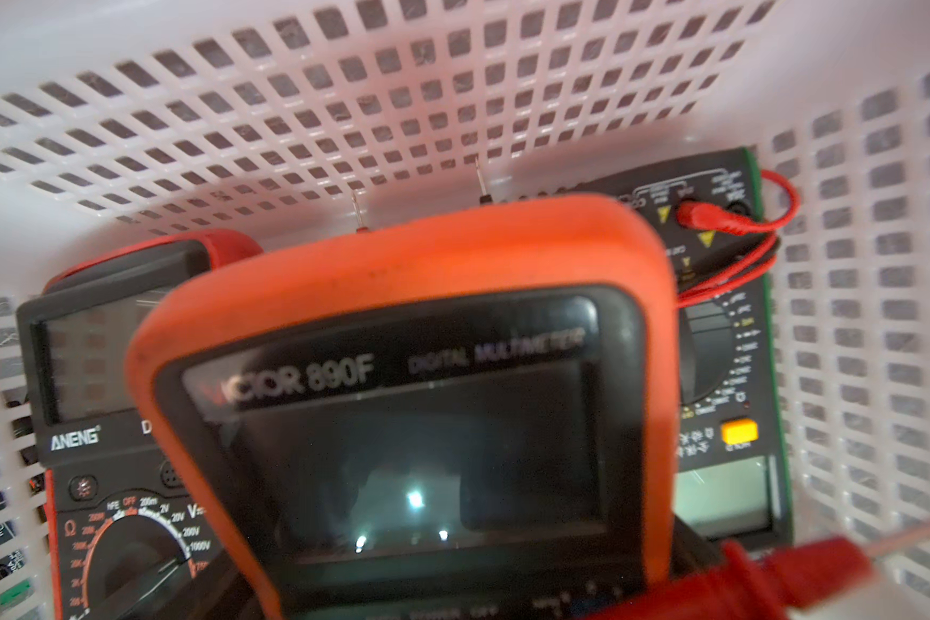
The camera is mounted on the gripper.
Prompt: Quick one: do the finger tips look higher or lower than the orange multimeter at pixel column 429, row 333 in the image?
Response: Lower.

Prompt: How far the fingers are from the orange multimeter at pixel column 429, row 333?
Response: Approximately 6.7 centimetres.

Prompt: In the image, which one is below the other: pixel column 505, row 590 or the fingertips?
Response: Pixel column 505, row 590.

